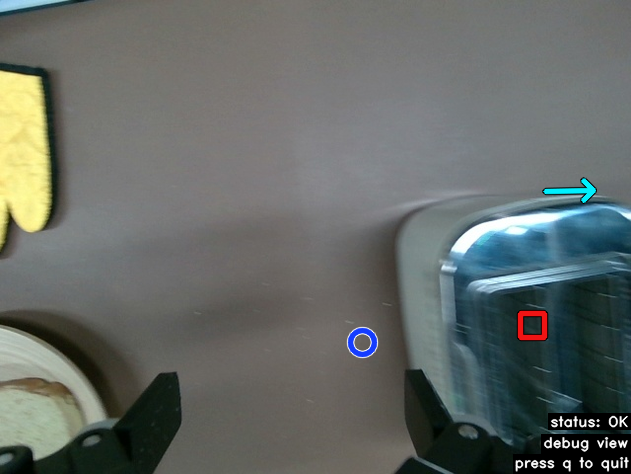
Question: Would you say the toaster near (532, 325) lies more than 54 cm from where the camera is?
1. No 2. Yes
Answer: 1

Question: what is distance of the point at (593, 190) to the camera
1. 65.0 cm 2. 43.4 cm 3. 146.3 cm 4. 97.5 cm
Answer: 2

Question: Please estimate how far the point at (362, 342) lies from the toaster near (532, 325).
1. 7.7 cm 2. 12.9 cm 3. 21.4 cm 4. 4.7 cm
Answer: 3

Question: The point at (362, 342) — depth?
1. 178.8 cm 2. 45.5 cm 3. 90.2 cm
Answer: 2

